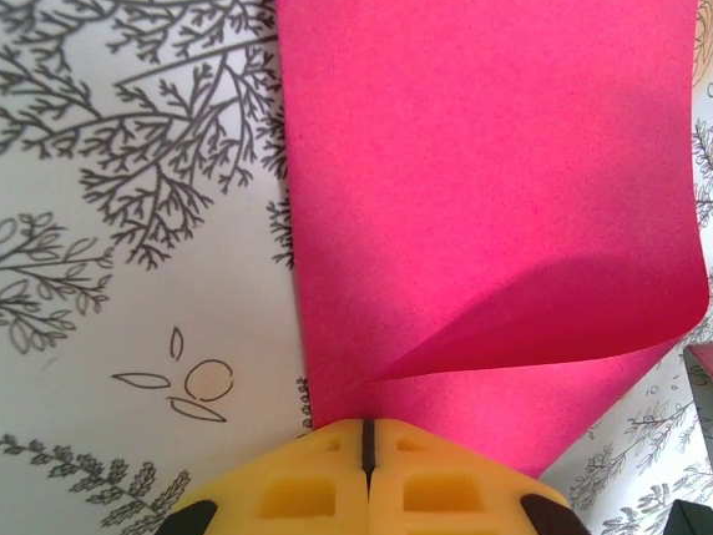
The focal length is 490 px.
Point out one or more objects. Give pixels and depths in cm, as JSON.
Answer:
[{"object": "sheet", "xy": [491, 152], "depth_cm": 8.7}]

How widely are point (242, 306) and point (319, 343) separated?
0.051 ft

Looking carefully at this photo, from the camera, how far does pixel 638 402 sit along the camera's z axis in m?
0.15

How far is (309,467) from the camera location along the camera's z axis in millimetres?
72

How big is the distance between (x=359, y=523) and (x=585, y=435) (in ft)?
0.36

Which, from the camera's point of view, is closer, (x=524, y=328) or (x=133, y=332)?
(x=133, y=332)

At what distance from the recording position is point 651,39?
10.0 cm

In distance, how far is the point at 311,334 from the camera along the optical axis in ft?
0.26

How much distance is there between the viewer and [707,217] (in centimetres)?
14.0

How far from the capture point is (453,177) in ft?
0.28

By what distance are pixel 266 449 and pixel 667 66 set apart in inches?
4.53

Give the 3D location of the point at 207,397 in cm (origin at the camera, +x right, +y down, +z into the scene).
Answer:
(-2.3, 2.0, 7.5)

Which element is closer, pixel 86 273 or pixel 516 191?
pixel 86 273

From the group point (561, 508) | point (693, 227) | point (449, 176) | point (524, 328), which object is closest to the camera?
point (561, 508)

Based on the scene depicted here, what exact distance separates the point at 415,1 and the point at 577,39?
0.124ft

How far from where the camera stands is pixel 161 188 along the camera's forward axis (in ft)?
0.20

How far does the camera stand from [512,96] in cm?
8.6

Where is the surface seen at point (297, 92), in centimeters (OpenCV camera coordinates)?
(-0.8, -2.4, 6.7)
